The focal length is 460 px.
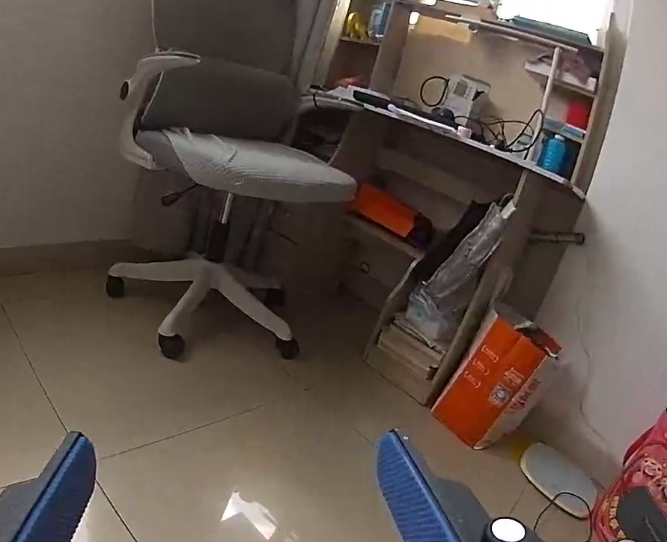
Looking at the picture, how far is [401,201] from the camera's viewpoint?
156.8 centimetres

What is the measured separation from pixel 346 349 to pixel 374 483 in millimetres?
542

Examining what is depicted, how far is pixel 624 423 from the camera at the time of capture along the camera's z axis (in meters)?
1.114

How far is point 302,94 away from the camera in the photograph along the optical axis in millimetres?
1366

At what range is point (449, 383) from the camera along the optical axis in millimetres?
1206

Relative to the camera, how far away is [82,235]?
127.4cm

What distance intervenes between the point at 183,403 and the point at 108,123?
33.04 inches

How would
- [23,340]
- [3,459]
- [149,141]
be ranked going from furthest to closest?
1. [149,141]
2. [23,340]
3. [3,459]

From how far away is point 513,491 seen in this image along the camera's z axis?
1.015m

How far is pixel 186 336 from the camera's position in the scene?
115.3 centimetres

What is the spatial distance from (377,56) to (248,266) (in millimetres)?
914

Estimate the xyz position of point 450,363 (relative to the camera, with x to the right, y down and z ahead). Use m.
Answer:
(0.323, 0.241, 1.215)

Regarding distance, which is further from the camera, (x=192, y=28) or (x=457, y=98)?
(x=457, y=98)

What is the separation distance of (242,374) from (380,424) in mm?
366

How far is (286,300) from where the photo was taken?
156.2 centimetres

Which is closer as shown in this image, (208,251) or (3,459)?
(3,459)

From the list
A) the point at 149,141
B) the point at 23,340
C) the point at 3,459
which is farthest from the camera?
the point at 149,141

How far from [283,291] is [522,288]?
77.2 centimetres

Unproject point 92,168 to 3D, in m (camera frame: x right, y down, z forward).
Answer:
(-0.690, -0.319, 1.205)

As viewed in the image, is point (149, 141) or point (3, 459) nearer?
point (3, 459)

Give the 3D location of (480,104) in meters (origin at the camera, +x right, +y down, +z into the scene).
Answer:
(0.508, -0.556, 1.429)

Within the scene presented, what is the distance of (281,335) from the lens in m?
1.211

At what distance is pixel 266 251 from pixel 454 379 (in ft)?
2.506
